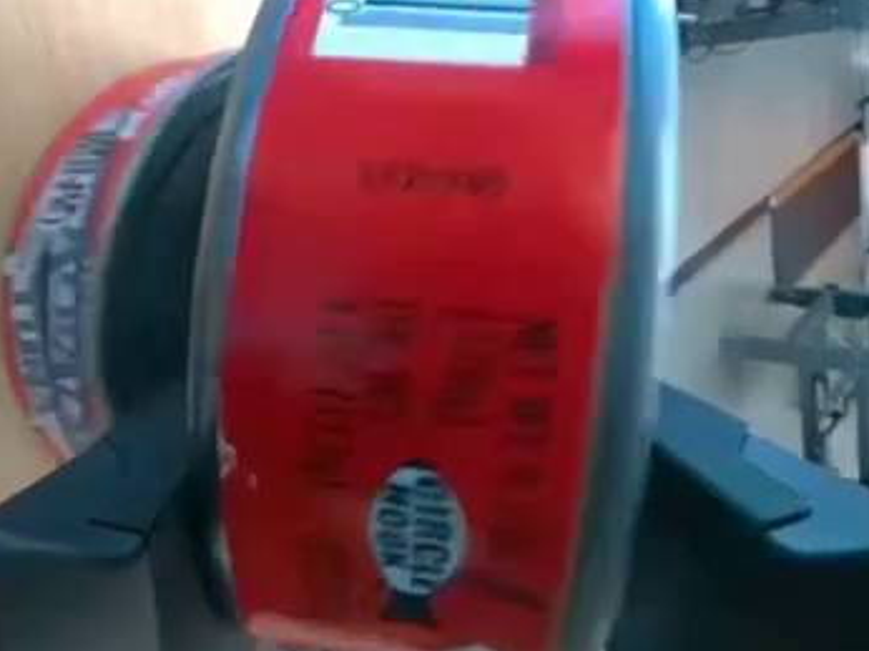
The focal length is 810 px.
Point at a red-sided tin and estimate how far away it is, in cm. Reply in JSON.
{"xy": [435, 250], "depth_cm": 6.8}
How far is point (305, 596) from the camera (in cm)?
7.5
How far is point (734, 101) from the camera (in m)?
2.96
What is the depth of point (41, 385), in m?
0.13
